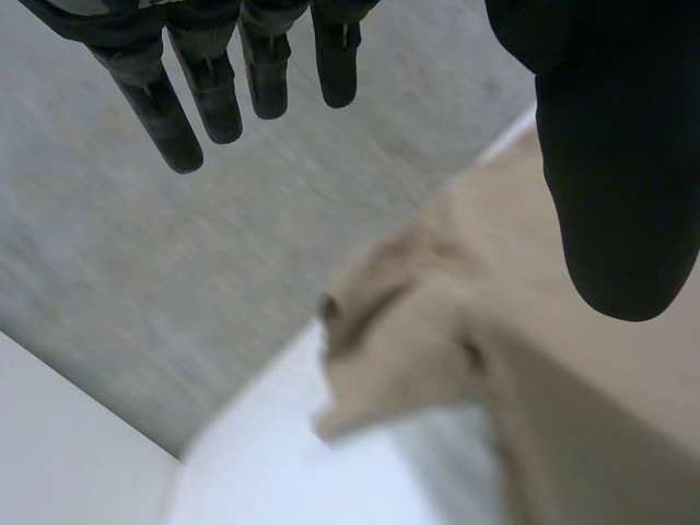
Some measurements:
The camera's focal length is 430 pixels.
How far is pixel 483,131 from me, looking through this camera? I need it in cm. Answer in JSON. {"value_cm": 70.3}
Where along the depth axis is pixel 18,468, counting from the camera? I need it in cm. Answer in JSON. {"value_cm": 45.0}
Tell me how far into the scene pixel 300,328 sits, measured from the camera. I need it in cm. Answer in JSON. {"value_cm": 69.1}
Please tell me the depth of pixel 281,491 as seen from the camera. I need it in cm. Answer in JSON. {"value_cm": 39.7}
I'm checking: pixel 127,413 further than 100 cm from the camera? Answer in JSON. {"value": false}
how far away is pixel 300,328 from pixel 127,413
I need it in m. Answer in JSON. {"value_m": 0.294}
